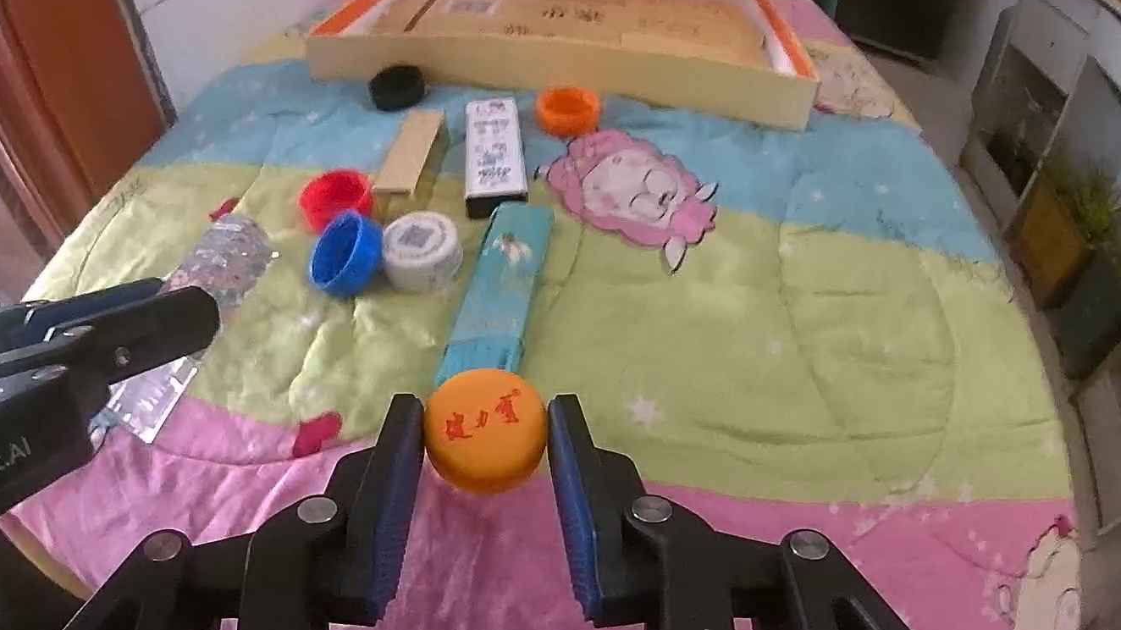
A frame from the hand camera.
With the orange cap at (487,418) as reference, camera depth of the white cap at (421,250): farther.
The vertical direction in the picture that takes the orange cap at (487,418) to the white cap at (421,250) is up.
